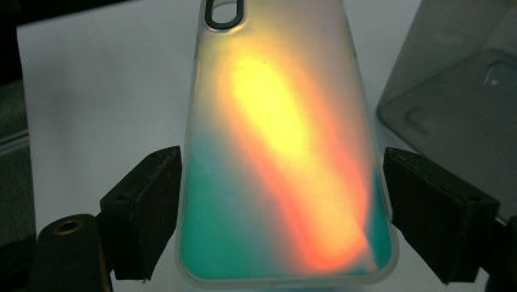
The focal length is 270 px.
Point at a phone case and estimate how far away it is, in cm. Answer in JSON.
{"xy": [284, 226], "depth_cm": 8.4}
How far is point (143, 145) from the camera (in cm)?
19.1
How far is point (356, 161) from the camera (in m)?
0.092
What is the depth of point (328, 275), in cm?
7.9
